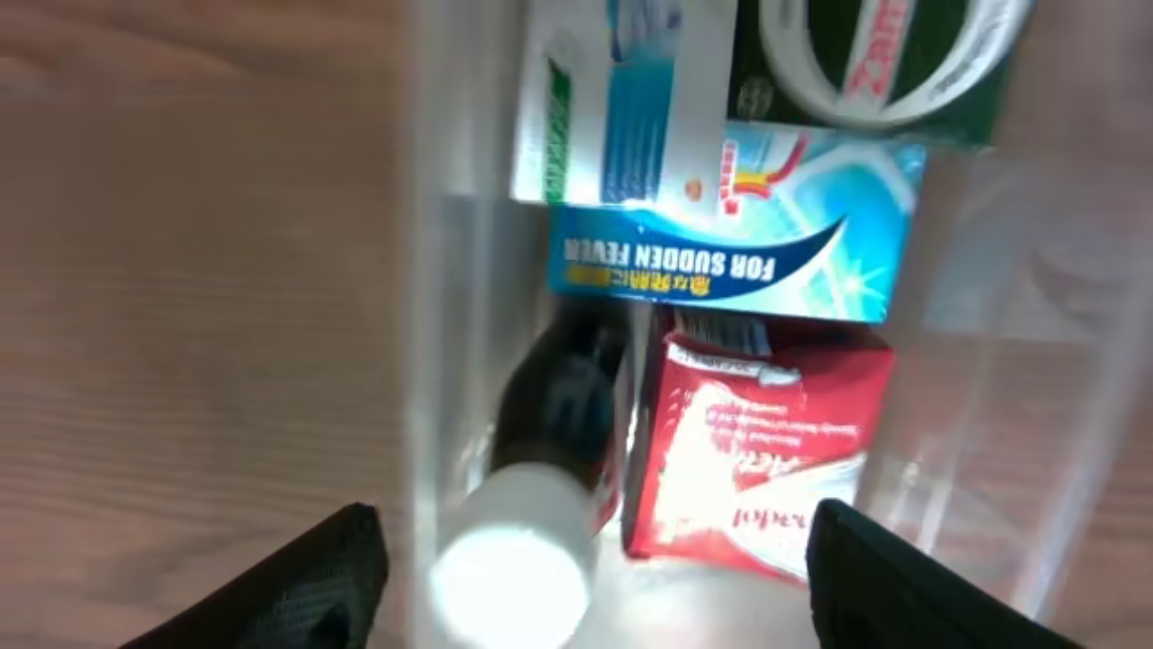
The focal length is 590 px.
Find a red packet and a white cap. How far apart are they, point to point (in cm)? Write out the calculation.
Red packet: at (762, 417), depth ≈ 17.1 cm
White cap: at (510, 592), depth ≈ 10.5 cm
Offset across the image ≈ 6.9 cm
Depth offset = 17.1 − 10.5 = 6.6 cm
Straight-line distance = √(offset across the image² + depth offset²) = √(6.9² + 6.6²) = 9.5 cm
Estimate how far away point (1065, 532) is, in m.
0.219
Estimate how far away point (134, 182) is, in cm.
21.1
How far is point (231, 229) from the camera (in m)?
0.213
